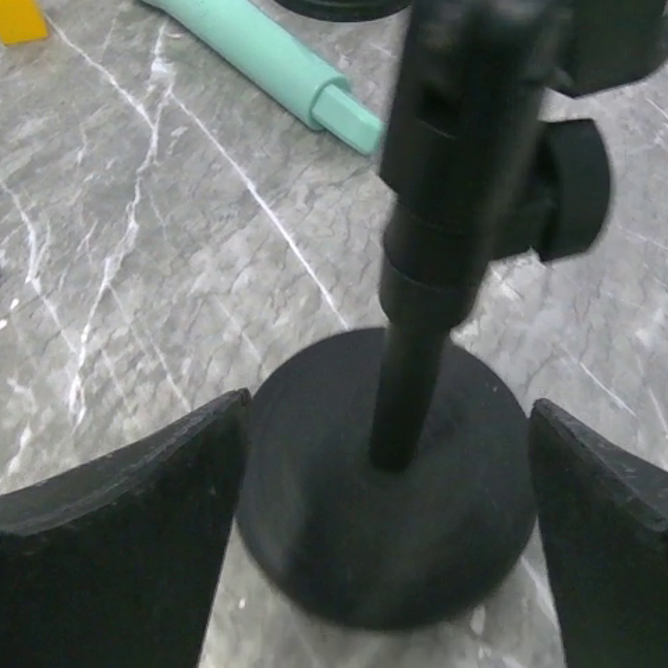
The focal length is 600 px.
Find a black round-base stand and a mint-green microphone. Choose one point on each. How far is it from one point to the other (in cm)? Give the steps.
Black round-base stand: pixel (386, 549), depth ≈ 20.3 cm
Mint-green microphone: pixel (297, 77), depth ≈ 30.6 cm
Difference across the image ≈ 21.1 cm
Depth difference = 30.6 − 20.3 = 10.3 cm
Straight-line distance = √(difference across the image² + depth difference²) = √(21.1² + 10.3²) = 23.5 cm
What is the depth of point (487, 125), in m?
0.084
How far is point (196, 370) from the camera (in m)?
0.248
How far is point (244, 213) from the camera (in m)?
0.293
